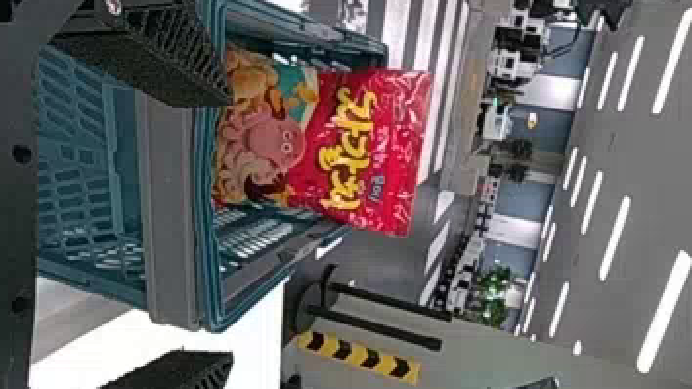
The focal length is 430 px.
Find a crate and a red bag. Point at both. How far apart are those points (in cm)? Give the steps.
Crate: pixel (178, 266), depth ≈ 24.5 cm
Red bag: pixel (323, 129), depth ≈ 41.5 cm
Offset across the image ≈ 13.2 cm
Depth offset = 41.5 - 24.5 = 17.0 cm
Distance = √(offset across the image² + depth offset²) = √(13.2² + 17.0²) = 21.5 cm
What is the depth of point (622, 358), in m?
4.63
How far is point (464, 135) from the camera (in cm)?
703.6
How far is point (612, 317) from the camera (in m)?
5.30
